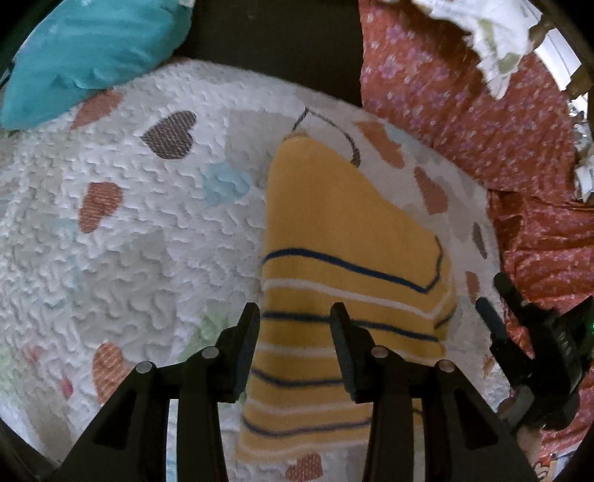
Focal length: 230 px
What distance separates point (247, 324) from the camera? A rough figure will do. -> The depth is 9 cm.
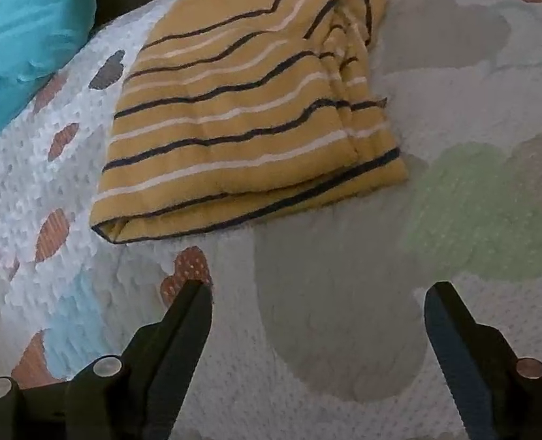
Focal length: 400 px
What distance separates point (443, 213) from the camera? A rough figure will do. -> The depth is 21 cm.
